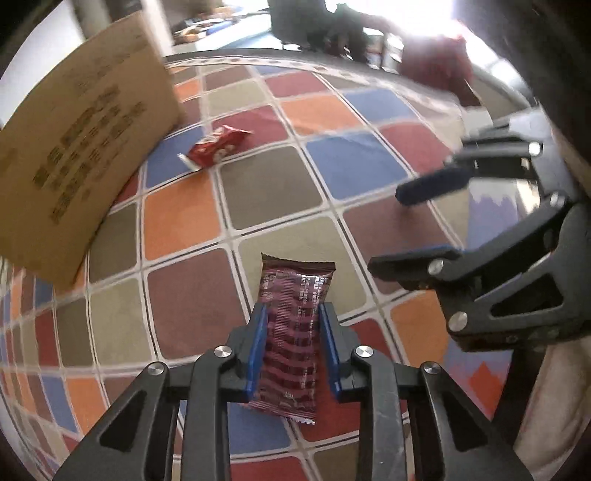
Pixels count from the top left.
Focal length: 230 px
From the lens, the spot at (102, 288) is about 142 mm away.
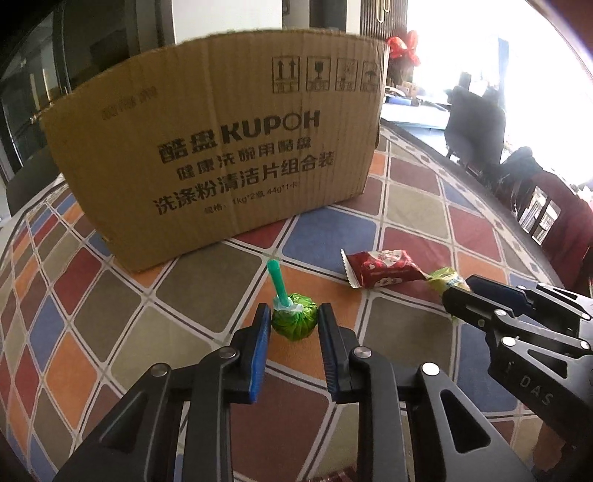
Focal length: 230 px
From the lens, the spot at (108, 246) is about 125 mm away.
